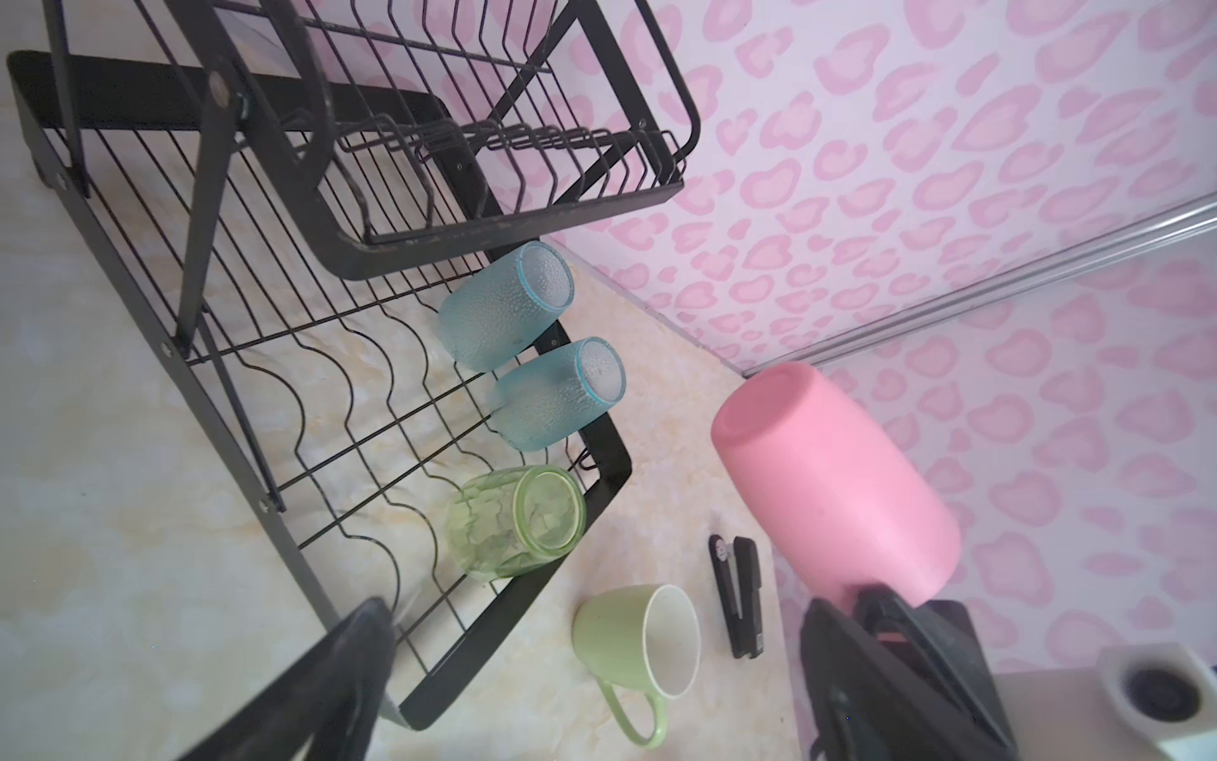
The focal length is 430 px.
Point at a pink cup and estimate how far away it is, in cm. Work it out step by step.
Pixel: (851, 513)
Edge pixels: (773, 542), (894, 445)
Span in pixels = √((894 - 773)² + (542 - 445)²) = 155 px
Physical span ≈ 7.0 cm
Depth = focal length × physical span / span in pixels = 430 × 7.0 / 155 = 19.4 cm
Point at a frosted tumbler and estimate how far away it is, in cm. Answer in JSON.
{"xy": [509, 302], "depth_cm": 33.7}
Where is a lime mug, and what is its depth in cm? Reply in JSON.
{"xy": [636, 635], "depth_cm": 35.9}
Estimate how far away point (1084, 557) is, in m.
0.55
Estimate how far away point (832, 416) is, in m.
0.19
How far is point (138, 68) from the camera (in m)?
0.25
